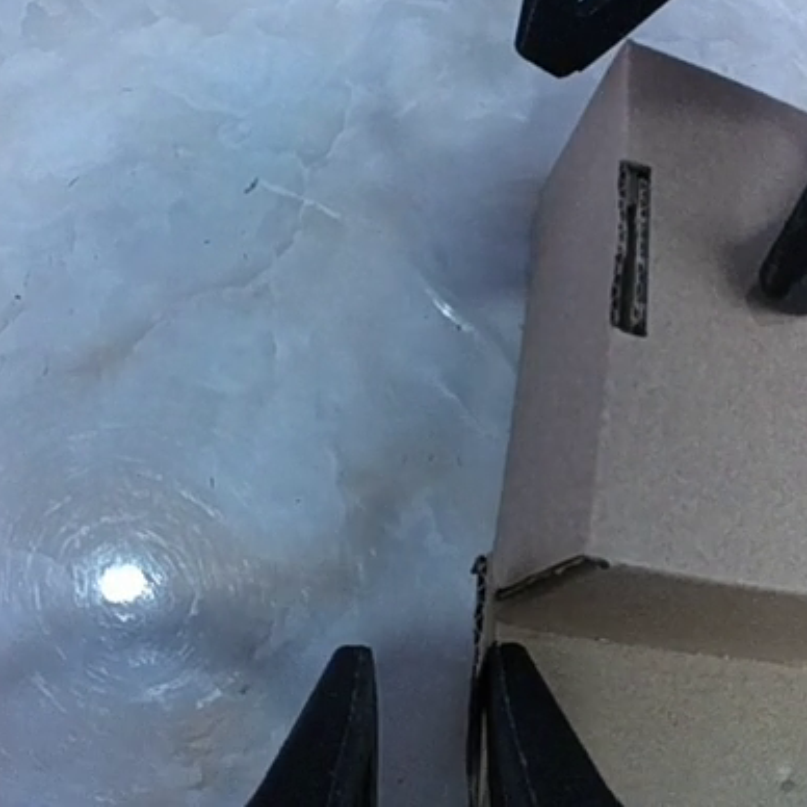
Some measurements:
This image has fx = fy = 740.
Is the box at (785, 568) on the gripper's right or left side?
Going by the photo, right.

